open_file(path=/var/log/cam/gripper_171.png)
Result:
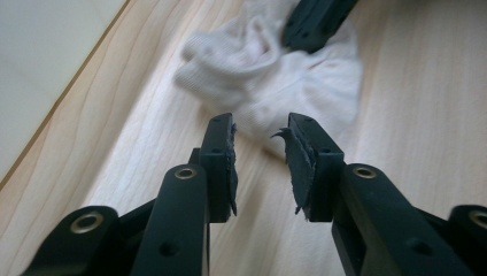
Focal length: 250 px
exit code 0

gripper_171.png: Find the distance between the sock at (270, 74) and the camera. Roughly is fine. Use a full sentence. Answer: The photo places the sock at (270, 74) at a depth of 12 cm.
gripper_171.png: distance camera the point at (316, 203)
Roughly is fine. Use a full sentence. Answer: The point at (316, 203) appears at a camera distance of 8 cm.
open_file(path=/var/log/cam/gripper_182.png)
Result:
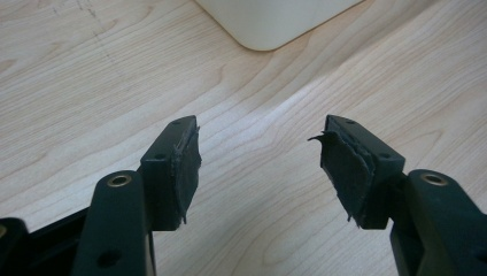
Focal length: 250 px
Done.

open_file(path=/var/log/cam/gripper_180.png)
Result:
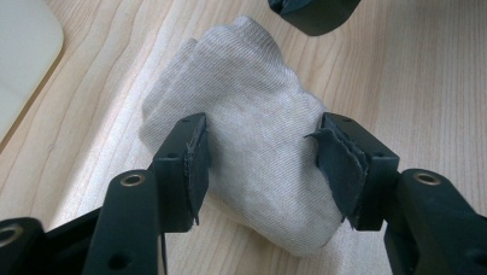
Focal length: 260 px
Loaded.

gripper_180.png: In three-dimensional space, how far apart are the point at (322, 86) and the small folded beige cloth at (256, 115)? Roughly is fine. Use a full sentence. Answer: The direct distance between the point at (322, 86) and the small folded beige cloth at (256, 115) works out to 6 cm.
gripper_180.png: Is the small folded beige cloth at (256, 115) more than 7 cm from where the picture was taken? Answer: Yes
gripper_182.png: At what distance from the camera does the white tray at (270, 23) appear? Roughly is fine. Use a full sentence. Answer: From where the picture was taken, the white tray at (270, 23) is about 18 cm away.
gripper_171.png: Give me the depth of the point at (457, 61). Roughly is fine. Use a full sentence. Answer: As far as I can tell, the point at (457, 61) is 17 cm from the camera.
